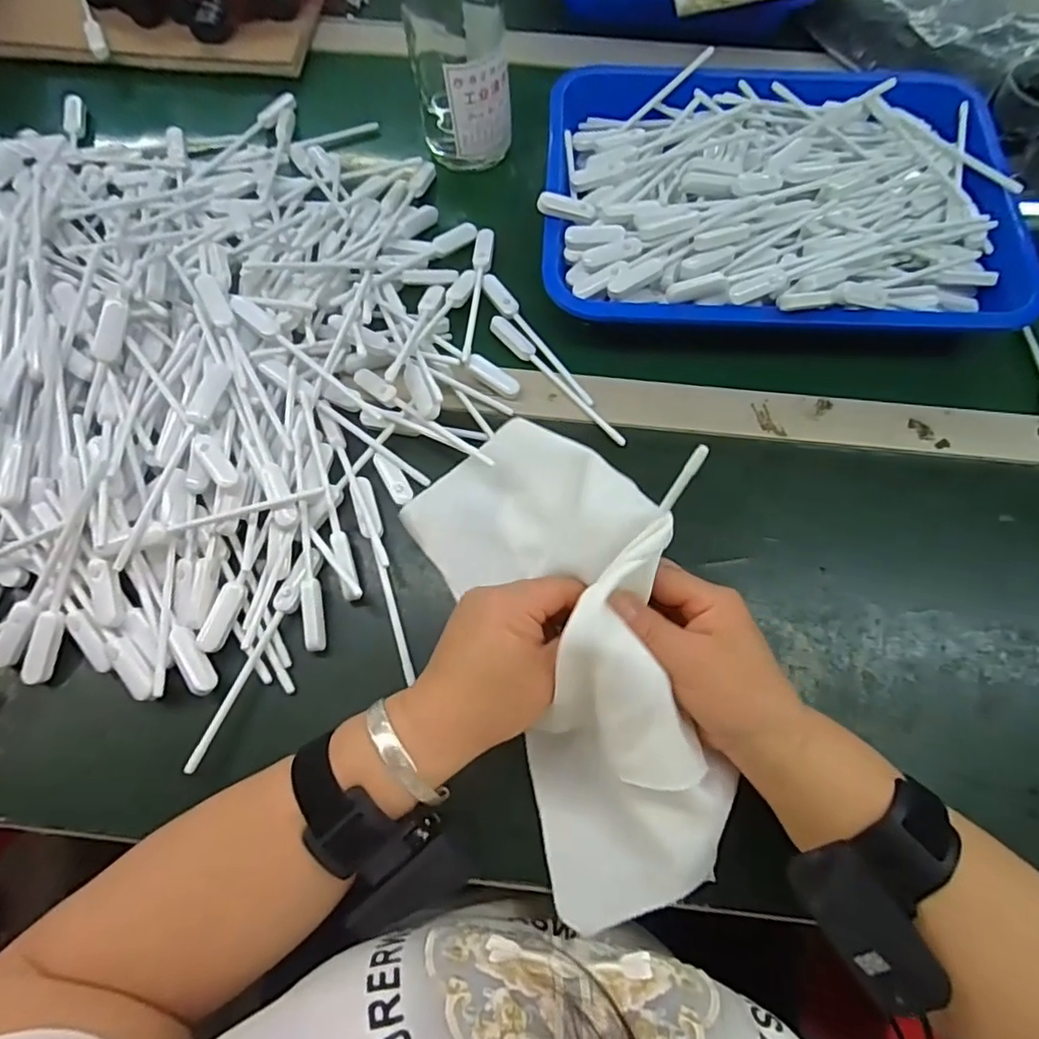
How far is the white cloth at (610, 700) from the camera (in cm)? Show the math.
Edges: (511, 420), (699, 888)
True span ≈ 28.0 cm
Apparent span = √((699 - 511)² + (888 - 420)²) = 504 px
Focal length ≈ 580 px
Distance from the camera = focal length · true span / apparent span = 580 · 28.0 / 504 = 32.2 cm
